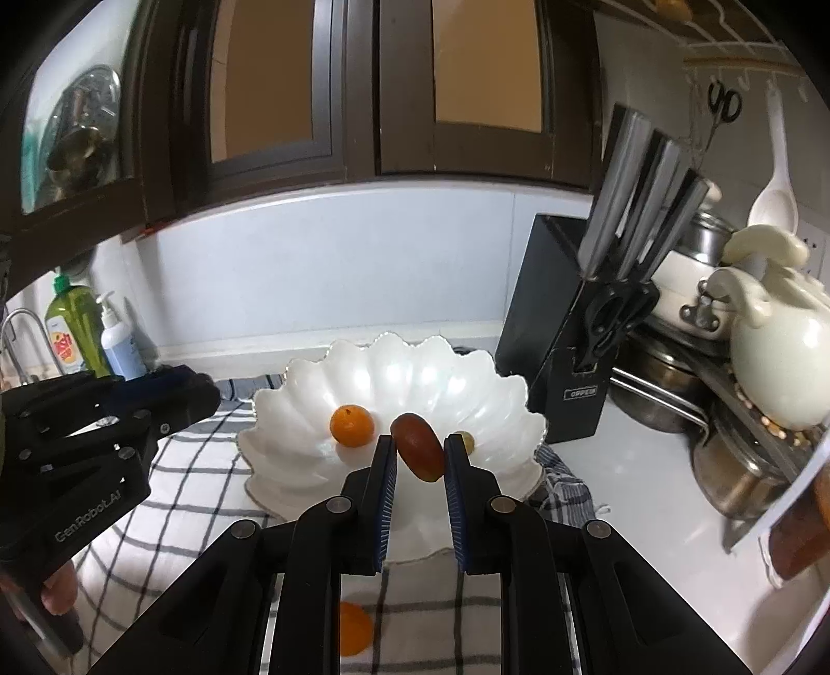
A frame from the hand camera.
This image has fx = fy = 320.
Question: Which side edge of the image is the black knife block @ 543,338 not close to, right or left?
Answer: left

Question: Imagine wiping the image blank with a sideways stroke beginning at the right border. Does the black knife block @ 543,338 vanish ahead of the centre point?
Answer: yes

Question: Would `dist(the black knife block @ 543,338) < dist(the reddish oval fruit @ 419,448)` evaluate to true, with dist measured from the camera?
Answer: no

